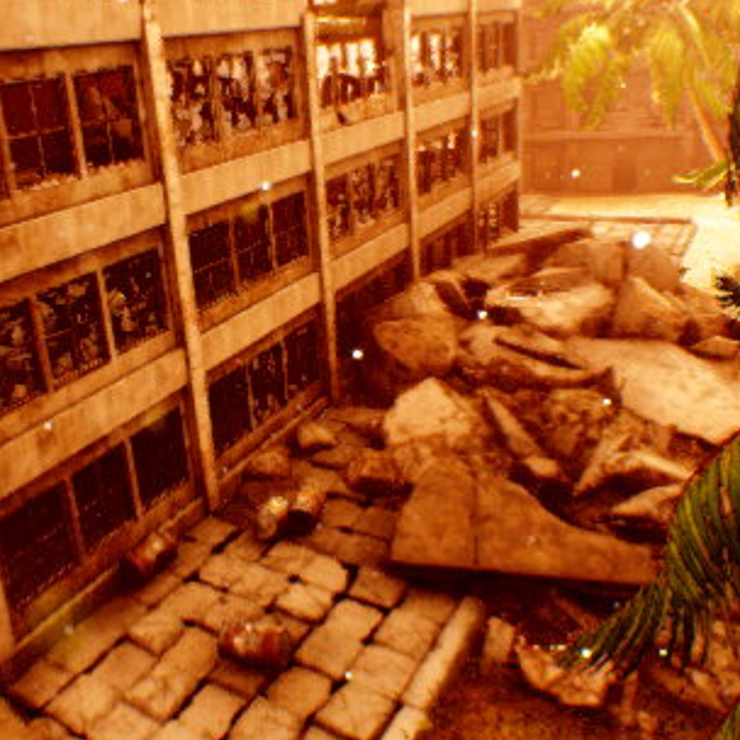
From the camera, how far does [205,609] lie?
12.6m

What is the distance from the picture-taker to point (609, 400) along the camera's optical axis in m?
17.4

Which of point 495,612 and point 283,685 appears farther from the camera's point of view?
point 495,612

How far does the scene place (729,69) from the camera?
78.8 feet

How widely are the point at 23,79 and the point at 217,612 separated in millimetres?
8534

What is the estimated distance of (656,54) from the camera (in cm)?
2393

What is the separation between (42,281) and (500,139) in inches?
834

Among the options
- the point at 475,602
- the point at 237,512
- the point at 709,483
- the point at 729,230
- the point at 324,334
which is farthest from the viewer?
the point at 729,230

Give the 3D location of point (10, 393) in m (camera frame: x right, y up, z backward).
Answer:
(-6.03, -0.41, -12.25)

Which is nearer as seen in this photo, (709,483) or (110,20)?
(709,483)

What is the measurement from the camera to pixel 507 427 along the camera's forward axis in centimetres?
1620

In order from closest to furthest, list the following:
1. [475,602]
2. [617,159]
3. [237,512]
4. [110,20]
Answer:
[110,20] → [475,602] → [237,512] → [617,159]

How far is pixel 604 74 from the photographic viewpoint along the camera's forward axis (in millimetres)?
25991

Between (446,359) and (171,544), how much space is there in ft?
26.4

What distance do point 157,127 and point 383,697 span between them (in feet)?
29.8

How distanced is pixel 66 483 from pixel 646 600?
31.0 feet

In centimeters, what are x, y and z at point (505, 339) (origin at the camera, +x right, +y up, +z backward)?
(296, 79, -1923)

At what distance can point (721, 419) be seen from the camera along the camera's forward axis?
1799 centimetres

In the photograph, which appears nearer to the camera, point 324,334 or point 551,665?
point 551,665

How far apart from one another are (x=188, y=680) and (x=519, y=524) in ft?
18.6

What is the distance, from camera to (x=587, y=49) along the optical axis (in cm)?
2506

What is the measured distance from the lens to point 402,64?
66.4 ft

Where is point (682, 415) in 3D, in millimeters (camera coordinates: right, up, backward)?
(6233, -825, -18043)
